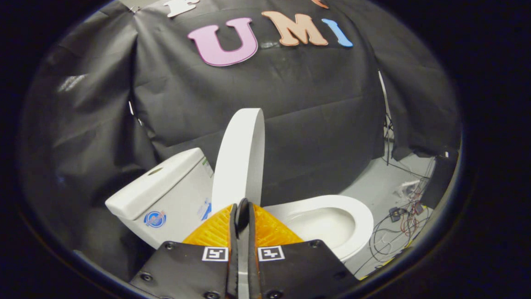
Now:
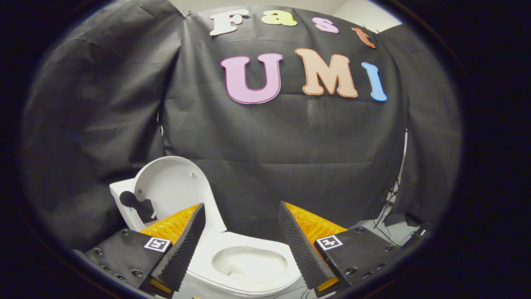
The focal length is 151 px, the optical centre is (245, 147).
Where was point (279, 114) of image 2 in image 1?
[264, 68]
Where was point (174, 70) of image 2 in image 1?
[136, 58]
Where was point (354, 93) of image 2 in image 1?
[324, 42]
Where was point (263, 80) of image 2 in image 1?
[238, 41]
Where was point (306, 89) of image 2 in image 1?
[283, 41]
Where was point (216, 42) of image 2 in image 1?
[176, 21]
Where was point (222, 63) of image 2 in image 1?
[189, 35]
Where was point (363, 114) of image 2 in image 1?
[338, 57]
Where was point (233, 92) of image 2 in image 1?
[209, 58]
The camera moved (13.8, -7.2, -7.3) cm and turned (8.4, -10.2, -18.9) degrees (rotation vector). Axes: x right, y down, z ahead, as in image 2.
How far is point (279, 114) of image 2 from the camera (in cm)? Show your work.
Same point in image 1: (264, 68)
Lens distortion: too large to triangulate
Depth by eye: about 65.6 cm
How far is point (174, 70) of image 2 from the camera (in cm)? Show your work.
Same point in image 1: (136, 58)
Lens distortion: too large to triangulate
Depth by eye: about 70.0 cm
